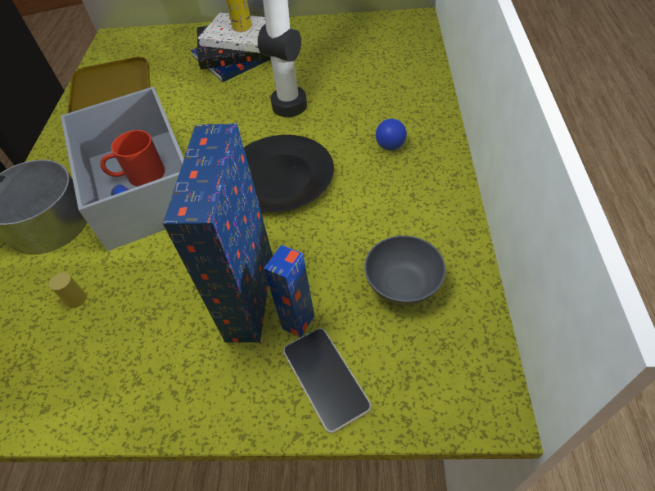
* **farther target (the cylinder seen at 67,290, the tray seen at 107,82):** The tray
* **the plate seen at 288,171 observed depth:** 1047 mm
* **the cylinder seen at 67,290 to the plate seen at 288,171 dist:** 477 mm
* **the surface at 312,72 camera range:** 1271 mm
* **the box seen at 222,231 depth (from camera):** 605 mm
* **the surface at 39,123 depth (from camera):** 2155 mm
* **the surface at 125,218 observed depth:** 916 mm
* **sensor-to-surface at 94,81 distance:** 1312 mm
